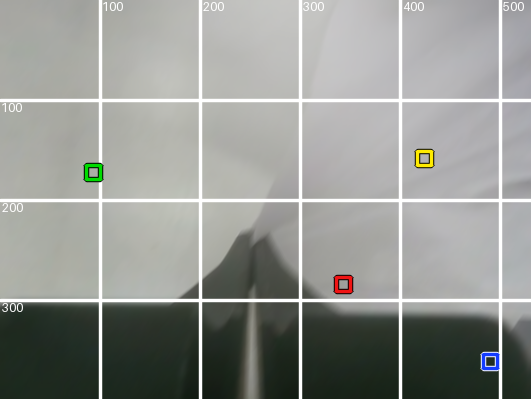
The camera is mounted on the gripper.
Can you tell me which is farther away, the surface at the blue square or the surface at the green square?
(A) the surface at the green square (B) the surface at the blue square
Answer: A
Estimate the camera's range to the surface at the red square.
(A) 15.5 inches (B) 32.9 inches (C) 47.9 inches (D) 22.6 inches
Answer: A
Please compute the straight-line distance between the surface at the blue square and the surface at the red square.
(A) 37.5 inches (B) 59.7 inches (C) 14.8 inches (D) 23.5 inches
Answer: C
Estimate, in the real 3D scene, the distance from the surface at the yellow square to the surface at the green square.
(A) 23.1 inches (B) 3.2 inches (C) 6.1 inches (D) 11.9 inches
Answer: D
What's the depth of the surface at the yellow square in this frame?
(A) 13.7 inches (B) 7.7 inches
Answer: A
